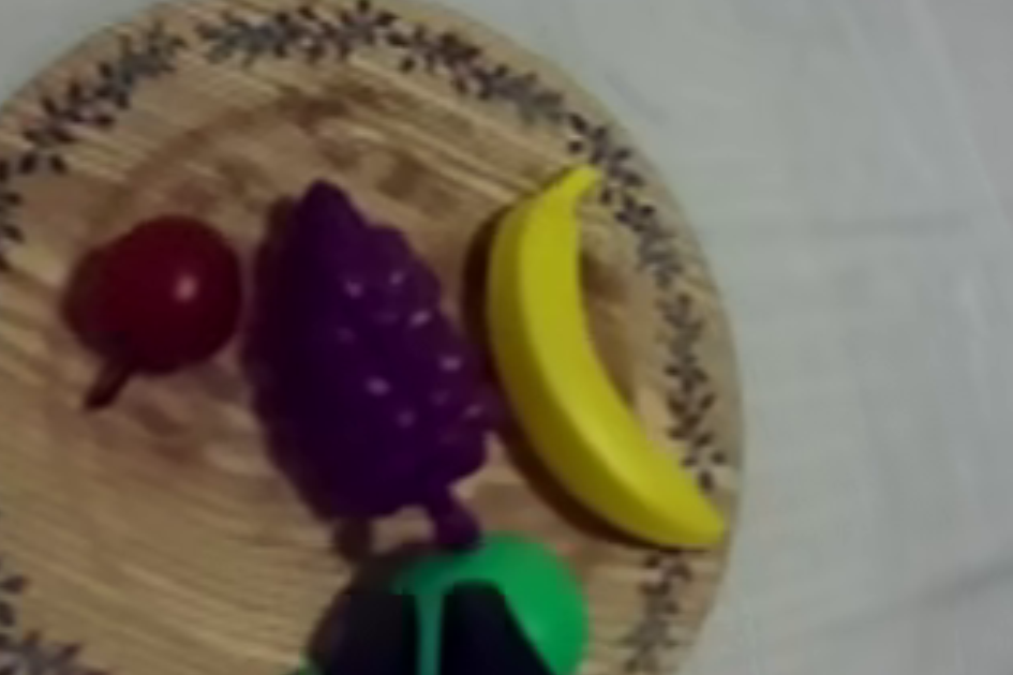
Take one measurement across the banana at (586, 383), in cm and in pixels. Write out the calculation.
Physical size ≈ 13.4 cm
Opposite edges: (521, 205), (645, 543)
Size in pixels = √((645 − 521)² + (543 − 205)²) = 360 px
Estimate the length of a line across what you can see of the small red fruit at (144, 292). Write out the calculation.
Physical size ≈ 4.7 cm
Opposite edges: (119, 237), (180, 369)
Size in pixels = √((180 − 119)² + (369 − 237)²) = 145 px
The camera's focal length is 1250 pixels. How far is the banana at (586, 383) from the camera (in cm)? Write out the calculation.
Depth = focal length × physical size ÷ size in pixels = 1250 × 13.4 ÷ 360 = 46.5 cm
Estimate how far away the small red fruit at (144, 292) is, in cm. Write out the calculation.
Depth = focal length × physical size ÷ size in pixels = 1250 × 4.7 ÷ 145 = 40.5 cm
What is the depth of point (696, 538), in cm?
45.5
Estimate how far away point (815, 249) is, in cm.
55.6
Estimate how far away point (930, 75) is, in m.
0.62
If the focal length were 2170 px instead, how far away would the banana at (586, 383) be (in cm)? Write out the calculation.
Depth = focal length × physical size ÷ size in pixels = 2170 × 13.4 ÷ 360 = 80.8 cm
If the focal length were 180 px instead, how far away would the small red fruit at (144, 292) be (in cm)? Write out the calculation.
Depth = focal length × physical size ÷ size in pixels = 180 × 4.7 ÷ 145 = 5.8 cm
